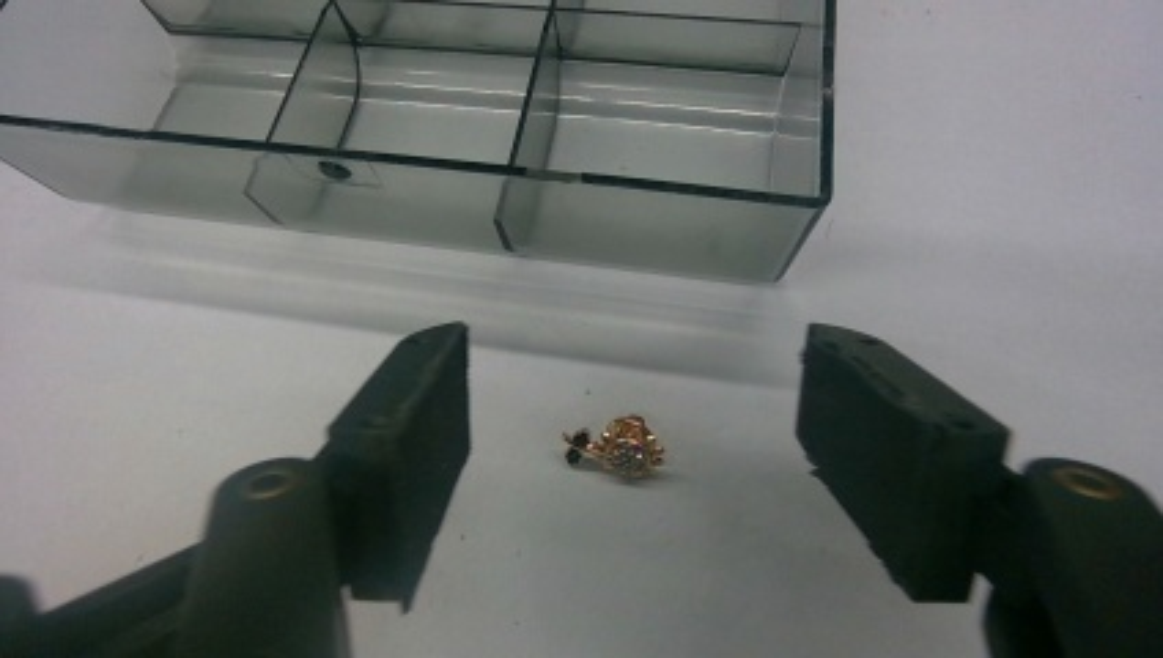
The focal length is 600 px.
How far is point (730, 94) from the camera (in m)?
0.158
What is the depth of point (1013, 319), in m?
0.135
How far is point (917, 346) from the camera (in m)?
0.135
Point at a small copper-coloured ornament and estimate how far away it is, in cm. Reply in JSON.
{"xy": [626, 451], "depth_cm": 12.5}
